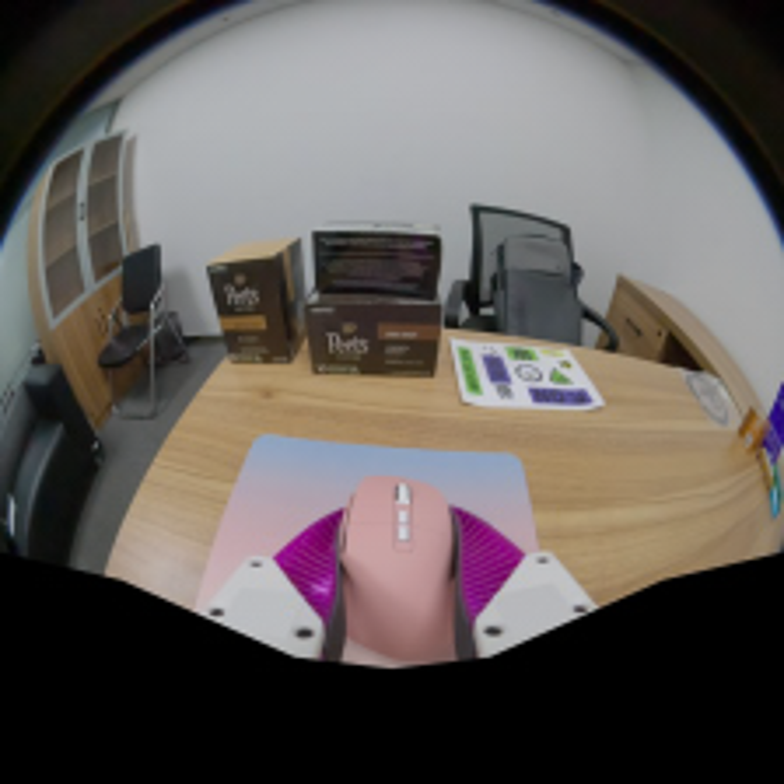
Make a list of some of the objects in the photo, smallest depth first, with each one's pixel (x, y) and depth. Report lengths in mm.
- pink and blue mousepad: [397, 551], 111 mm
- brown coffee box: [257, 285], 316 mm
- brown coffee box: [348, 334], 334 mm
- white sticker sheet: [505, 376], 378 mm
- black mesh office chair: [523, 278], 902 mm

